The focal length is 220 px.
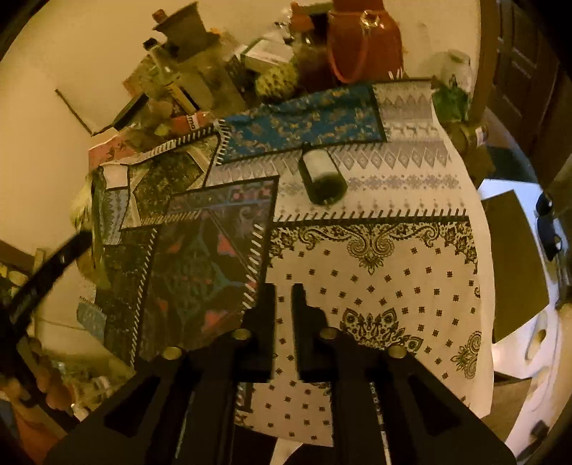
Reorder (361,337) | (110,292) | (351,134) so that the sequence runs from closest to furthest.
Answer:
(361,337) < (351,134) < (110,292)

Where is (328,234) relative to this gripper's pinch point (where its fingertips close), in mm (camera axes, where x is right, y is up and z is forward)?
(49, 40, 91)

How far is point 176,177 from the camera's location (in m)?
0.359

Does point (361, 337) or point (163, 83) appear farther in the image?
point (163, 83)

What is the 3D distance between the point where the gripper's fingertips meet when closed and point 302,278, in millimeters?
86

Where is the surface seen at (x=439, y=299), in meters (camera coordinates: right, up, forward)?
(0.145, -0.057, 0.154)

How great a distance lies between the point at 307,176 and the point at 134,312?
1.084 ft

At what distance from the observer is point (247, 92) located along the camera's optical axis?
34.7 centimetres

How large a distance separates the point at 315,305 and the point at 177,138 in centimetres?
36.3

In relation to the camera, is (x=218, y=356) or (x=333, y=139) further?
(x=333, y=139)

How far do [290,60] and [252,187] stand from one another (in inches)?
11.14

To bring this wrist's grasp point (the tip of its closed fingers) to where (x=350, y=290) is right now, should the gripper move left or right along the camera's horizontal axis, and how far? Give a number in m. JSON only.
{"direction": "right", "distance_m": 0.064}

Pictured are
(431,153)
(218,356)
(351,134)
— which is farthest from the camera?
(351,134)

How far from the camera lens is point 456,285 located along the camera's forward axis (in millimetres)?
152

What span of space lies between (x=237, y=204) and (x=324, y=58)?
0.833 ft

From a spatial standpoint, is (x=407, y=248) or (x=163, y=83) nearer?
(x=407, y=248)

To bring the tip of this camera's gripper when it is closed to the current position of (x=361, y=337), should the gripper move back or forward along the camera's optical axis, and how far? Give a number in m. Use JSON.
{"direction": "forward", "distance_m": 0.041}

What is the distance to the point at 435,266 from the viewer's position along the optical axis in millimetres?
167

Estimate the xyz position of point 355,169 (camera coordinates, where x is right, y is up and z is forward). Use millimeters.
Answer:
(88, 79, 237)

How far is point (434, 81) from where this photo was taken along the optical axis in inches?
15.73

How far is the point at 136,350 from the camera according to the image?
258mm

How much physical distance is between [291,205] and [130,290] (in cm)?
30.1

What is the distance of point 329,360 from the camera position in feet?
0.227

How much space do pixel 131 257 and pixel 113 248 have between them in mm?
97

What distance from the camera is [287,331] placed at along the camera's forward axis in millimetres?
197

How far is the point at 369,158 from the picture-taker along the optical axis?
0.772 feet

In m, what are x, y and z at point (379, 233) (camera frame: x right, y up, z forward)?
(0.098, 0.004, 0.200)
